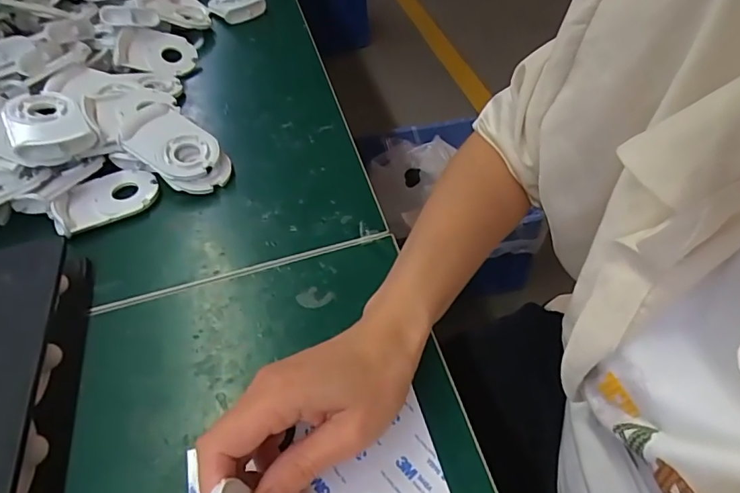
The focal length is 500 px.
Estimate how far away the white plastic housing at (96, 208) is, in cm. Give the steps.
Endpoints: (49, 218), (157, 181)
Physical size ≈ 9.8 cm
Apparent size = √((157 - 49)² + (218 - 181)²) = 114 px
Depth = focal length × physical size / apparent size = 500 × 9.8 / 114 = 43.0 cm
